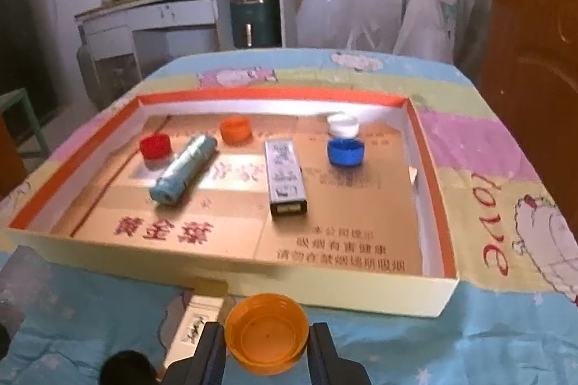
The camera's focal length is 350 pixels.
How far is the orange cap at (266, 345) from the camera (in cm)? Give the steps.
Actual size ≈ 3.1 cm
Edge pixels: (266, 293), (266, 375)
Apparent size = 375 - 293 = 82 px
Depth = focal length · actual size / apparent size = 350 · 3.1 / 82 = 13.2 cm
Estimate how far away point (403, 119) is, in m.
0.30
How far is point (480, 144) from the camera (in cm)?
30.0
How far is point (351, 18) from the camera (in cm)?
164.5
